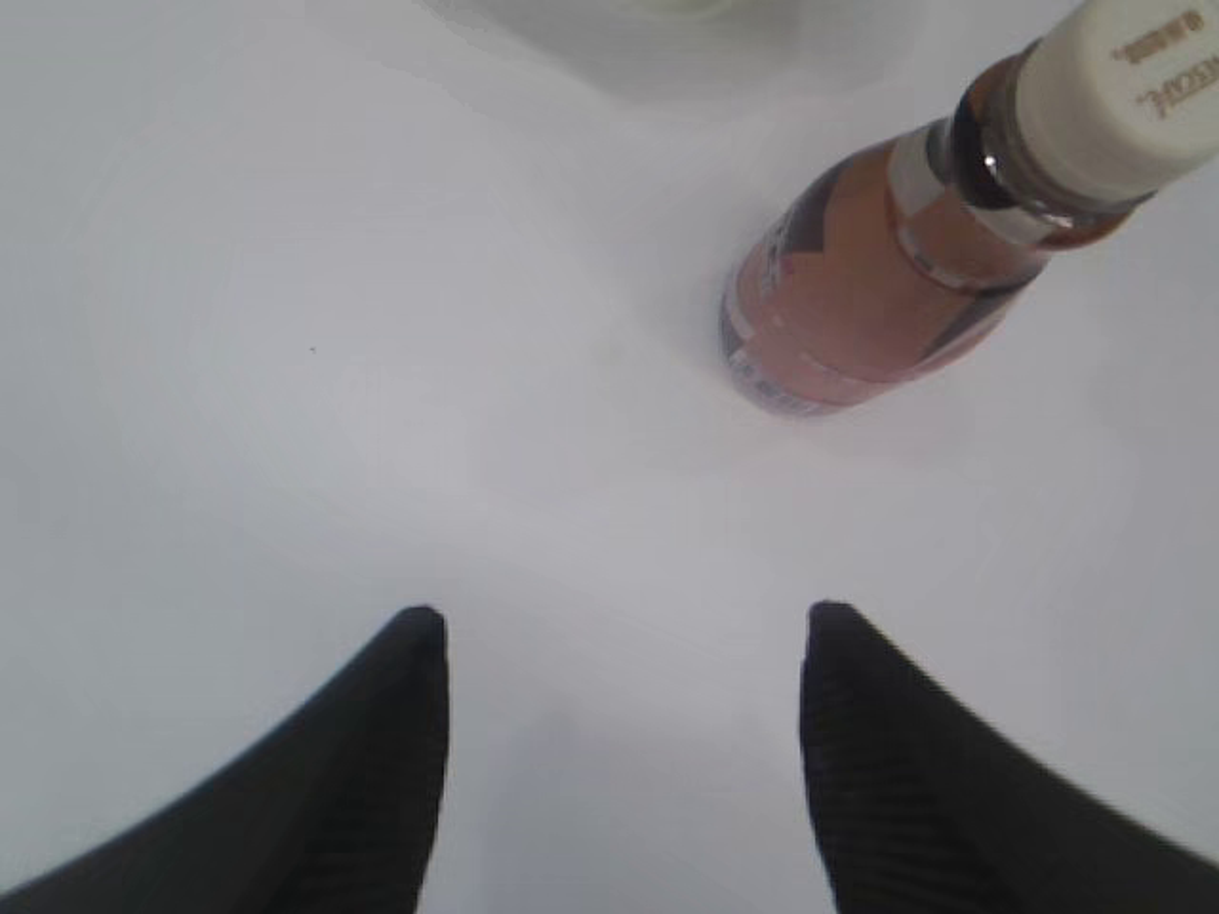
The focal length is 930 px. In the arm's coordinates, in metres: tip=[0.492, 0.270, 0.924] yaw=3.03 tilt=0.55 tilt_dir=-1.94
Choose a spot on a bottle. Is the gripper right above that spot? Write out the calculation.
Bottle: pixel (903, 256)
Going straight down, the gripper lands at: (534, 619)
Error right in the picture ≈ 0.066 m
Error up in the picture ≈ 0.078 m
Picture right, in the arm's axes = (cos(yaw), sin(yaw)) = (cos(3.03), sin(3.03)) = (-0.994, 0.111)
Picture up, in the arm's axes = (-sin(yaw), cos(yaw)) = (-0.111, -0.994)
Move = error right × picture right + error up × picture up = 0.066 × (-0.994, 0.111) + 0.078 × (-0.111, -0.994) = (-0.074, -0.070) m
Target = tip + move = (0.492, 0.270) + (-0.074, -0.070) = (0.418, 0.200) m
Length of the move = √((-0.074)² + (-0.070)²) = 0.102 m
Lined up (within 0.02 m)? 0.102 ≥ 0.02, so no
